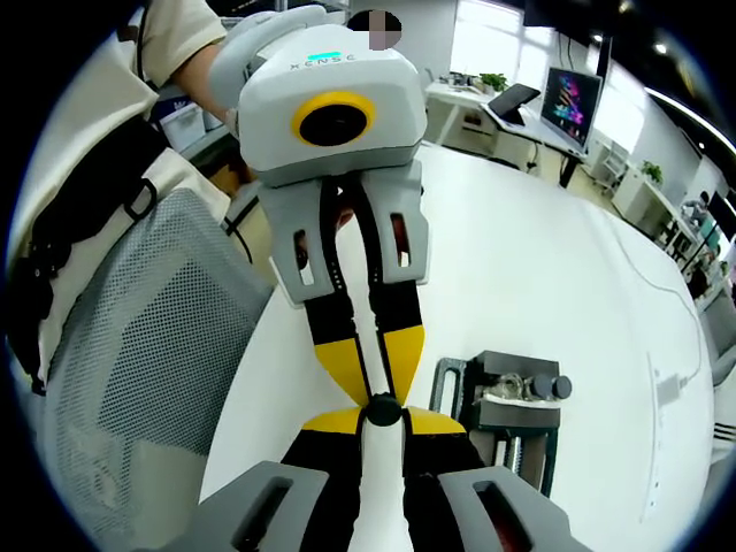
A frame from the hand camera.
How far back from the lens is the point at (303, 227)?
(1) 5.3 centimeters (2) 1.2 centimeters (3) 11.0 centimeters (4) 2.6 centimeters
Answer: (3)
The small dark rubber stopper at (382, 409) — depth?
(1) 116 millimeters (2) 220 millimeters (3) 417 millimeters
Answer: (1)
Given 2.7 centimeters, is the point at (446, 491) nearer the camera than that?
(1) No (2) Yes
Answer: (1)
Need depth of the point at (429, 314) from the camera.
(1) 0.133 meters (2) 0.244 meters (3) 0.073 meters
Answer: (2)
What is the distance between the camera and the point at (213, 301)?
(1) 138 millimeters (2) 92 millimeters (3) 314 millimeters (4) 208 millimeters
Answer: (4)
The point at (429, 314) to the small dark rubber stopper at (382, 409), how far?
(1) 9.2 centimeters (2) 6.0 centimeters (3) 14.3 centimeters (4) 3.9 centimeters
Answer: (3)
